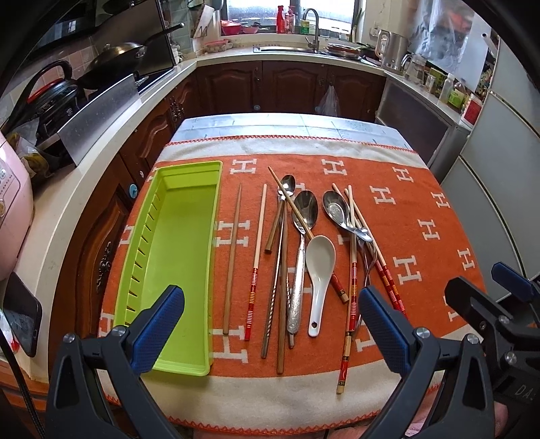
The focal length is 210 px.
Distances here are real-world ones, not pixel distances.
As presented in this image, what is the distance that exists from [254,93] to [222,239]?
1040 millimetres

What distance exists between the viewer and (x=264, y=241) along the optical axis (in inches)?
11.37

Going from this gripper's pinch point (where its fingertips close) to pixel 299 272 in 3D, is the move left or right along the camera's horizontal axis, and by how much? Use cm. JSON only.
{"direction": "right", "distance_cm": 3.8}

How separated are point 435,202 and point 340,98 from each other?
985 millimetres

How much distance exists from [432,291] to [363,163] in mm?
290

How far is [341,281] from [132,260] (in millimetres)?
275

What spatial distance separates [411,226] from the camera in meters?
0.307

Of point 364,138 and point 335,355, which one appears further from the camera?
point 364,138

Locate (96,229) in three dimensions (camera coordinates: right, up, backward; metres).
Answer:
(-0.342, 0.001, -0.307)

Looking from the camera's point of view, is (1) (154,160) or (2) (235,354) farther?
(1) (154,160)

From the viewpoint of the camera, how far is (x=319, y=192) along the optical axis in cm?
34.3

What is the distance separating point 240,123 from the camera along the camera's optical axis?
48.9 centimetres

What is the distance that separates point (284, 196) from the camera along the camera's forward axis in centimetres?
31.4

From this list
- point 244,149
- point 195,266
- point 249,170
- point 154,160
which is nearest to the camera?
point 195,266

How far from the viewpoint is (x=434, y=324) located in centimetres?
20.8

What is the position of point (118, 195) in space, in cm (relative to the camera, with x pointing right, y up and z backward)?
(-34.9, 8.0, -38.6)

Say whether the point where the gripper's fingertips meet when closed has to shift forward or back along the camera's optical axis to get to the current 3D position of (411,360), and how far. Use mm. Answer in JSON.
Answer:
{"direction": "back", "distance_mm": 77}

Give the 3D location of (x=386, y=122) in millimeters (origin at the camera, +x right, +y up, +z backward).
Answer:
(695, 636, -967)

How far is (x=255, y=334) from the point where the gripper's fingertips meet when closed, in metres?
0.123

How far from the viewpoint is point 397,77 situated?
30.24 inches

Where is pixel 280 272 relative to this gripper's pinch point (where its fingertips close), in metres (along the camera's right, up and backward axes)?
(0.015, -0.019, -0.131)

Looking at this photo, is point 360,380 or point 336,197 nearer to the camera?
point 360,380

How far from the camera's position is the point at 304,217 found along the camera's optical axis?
0.975 ft

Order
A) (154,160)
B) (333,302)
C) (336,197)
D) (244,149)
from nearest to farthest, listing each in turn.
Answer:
(333,302) → (336,197) → (244,149) → (154,160)

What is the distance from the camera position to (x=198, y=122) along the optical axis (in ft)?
1.654

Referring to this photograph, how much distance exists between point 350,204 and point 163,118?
2.183ft

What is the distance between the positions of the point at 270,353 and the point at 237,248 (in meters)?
0.144
